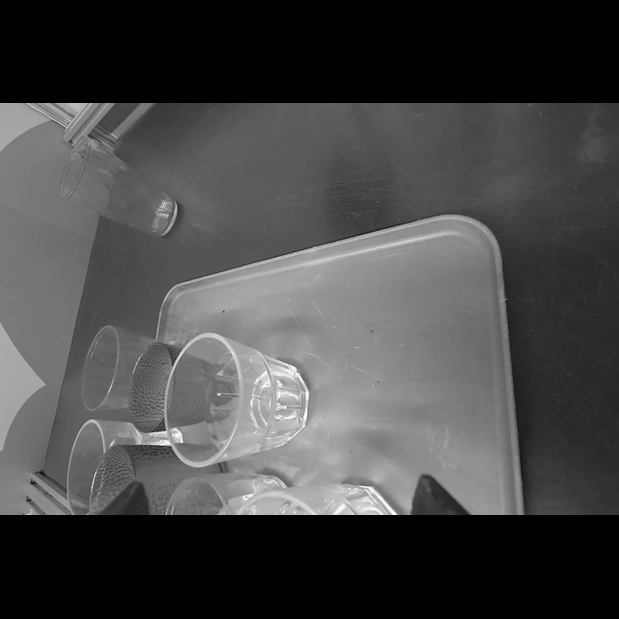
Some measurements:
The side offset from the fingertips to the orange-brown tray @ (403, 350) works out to 9.7 cm right.
